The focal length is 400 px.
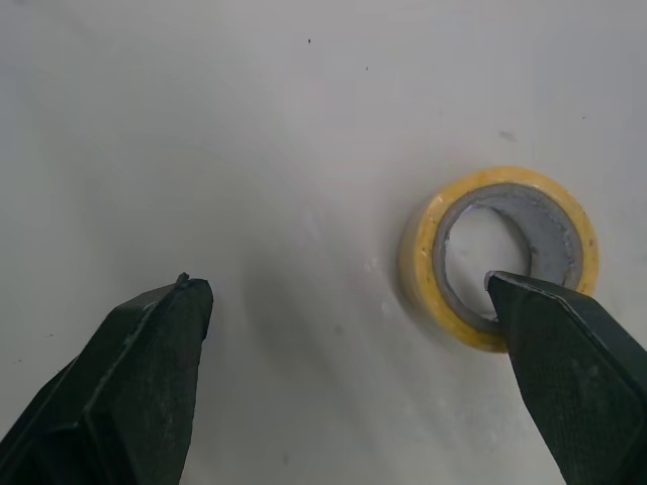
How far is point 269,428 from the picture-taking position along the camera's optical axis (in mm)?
103

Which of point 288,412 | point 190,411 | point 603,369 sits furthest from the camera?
point 288,412

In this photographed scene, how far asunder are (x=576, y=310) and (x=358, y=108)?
0.239ft

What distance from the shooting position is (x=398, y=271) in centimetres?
10.8

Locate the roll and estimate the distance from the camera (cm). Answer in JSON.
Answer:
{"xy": [420, 254], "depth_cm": 9.4}

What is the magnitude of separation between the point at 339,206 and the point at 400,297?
30mm

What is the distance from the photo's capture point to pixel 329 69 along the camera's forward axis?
0.110m

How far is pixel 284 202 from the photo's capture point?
107mm

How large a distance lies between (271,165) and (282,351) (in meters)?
0.050

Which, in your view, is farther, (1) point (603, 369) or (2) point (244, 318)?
(2) point (244, 318)

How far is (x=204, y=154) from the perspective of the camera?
0.350ft

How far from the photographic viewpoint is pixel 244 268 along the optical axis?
0.346 feet

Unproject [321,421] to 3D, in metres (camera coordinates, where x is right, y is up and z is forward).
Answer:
(-0.001, -0.047, 0.105)

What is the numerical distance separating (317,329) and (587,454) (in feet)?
0.205

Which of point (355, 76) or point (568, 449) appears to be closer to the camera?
point (568, 449)

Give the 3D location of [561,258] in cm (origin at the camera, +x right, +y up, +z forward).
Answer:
(6.1, -0.3, 10.1)

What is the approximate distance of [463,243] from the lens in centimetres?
11.0

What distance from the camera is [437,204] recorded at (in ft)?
0.312
